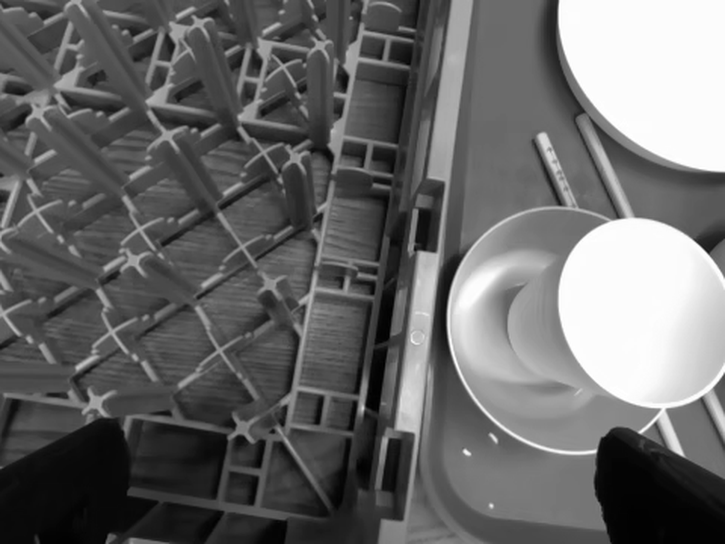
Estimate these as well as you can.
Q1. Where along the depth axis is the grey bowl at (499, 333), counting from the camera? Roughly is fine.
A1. 279 mm

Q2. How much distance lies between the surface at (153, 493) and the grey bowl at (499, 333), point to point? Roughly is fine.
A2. 199 mm

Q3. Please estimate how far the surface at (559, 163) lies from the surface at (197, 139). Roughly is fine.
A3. 214 mm

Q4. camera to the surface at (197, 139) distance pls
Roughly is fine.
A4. 275 mm

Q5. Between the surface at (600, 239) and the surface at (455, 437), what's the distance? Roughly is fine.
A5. 132 mm

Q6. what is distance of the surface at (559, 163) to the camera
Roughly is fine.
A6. 297 mm

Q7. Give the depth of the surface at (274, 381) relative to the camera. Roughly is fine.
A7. 264 mm

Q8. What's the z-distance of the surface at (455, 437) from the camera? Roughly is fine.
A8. 268 mm

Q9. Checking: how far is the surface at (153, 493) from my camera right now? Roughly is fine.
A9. 240 mm

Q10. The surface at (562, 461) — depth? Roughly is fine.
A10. 269 mm

